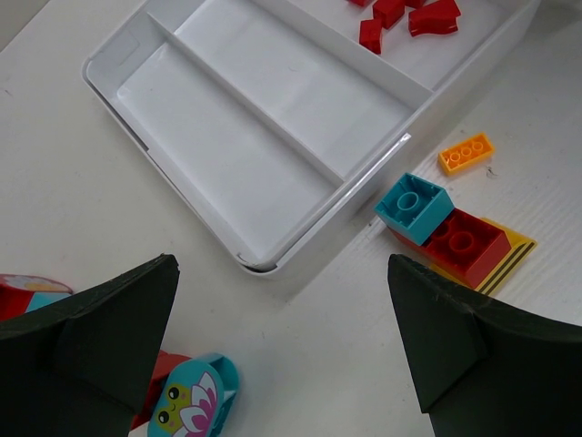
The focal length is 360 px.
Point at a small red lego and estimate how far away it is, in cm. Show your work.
Pixel: (388, 15)
Opposite edges: (373, 14), (403, 14)
Span in the image = 403 − 373 = 30 px
Actual span ≈ 2.4 cm
Distance = focal length × actual span ÷ span in the image = 360 × 2.4 ÷ 30 = 28.8 cm
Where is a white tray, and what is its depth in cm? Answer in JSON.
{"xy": [275, 123], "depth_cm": 26.9}
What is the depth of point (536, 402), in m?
0.062
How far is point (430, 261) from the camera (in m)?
0.229
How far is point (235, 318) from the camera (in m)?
0.263
